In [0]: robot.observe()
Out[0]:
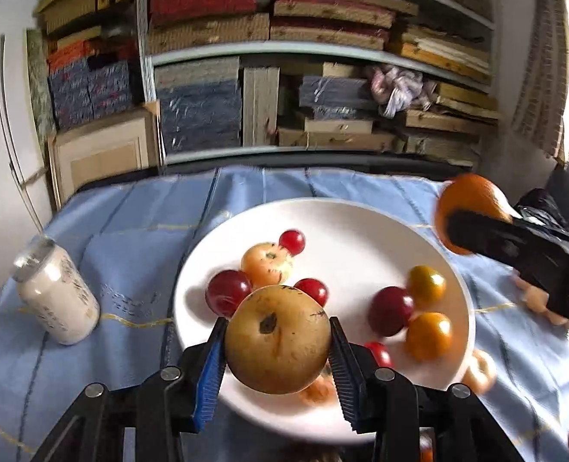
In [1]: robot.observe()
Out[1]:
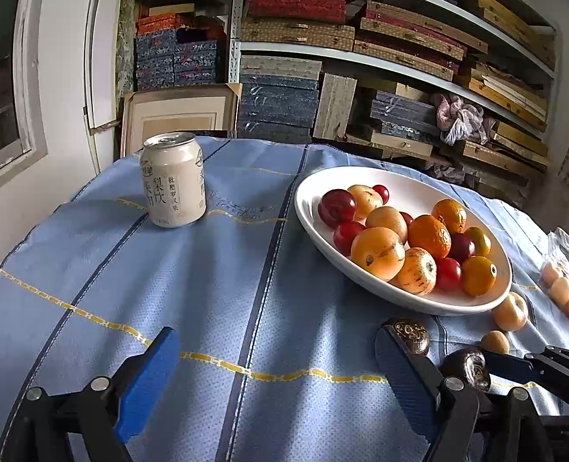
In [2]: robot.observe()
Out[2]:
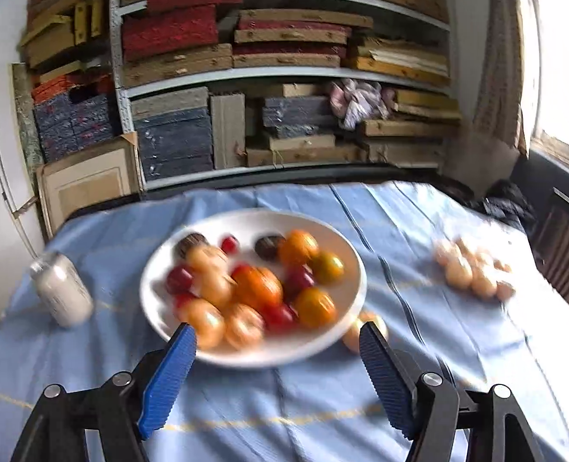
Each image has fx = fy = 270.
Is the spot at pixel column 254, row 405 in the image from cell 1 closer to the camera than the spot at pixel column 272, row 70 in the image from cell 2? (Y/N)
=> Y
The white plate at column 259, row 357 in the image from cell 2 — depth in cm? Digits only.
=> 20.9
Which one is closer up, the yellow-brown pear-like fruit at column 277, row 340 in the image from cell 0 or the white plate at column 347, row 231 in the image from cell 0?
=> yellow-brown pear-like fruit
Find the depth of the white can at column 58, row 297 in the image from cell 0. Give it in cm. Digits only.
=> 15.4
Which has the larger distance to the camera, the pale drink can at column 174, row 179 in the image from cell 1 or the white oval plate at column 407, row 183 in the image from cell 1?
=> white oval plate
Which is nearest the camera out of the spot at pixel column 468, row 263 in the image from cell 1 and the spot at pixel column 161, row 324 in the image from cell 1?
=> spot at pixel column 161, row 324 in the image from cell 1
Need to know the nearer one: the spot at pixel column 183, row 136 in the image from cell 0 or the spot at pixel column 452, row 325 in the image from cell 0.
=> spot at pixel column 452, row 325 in the image from cell 0
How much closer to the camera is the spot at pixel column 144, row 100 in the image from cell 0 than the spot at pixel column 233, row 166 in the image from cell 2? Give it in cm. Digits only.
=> 34.7
